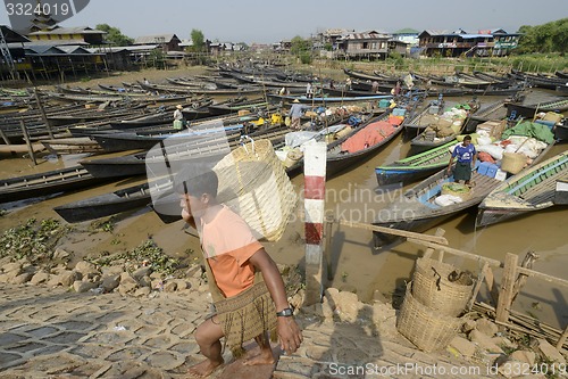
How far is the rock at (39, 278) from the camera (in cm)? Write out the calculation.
Edge pixels: (31, 283), (47, 272)
Real size ≈ 34.9 cm
Size in pixels = sqrt((47 - 31)^2 + (283 - 272)^2) = 19 px
Focal length ≈ 300 px
Distance from the camera = focal length * real size / size in pixels = 300 * 34.9 / 19 = 551.1 cm
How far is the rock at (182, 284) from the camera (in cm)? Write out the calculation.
Edge pixels: (176, 284), (190, 284)
Real size ≈ 24.3 cm
Size in pixels = 190 - 176 = 14 px
Distance from the camera = focal length * real size / size in pixels = 300 * 24.3 / 14 = 520.7 cm
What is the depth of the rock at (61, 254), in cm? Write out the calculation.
Edge pixels: (53, 254), (70, 254)
Real size ≈ 37.5 cm
Size in pixels = 70 - 53 = 17 px
Distance from the camera = focal length * real size / size in pixels = 300 * 37.5 / 17 = 661.8 cm
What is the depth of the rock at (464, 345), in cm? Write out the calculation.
Edge pixels: (451, 340), (474, 354)
Real size ≈ 34.0 cm
Size in pixels = sqrt((474 - 451)^2 + (354 - 340)^2) = 27 px
Distance from the camera = focal length * real size / size in pixels = 300 * 34.0 / 27 = 377.8 cm
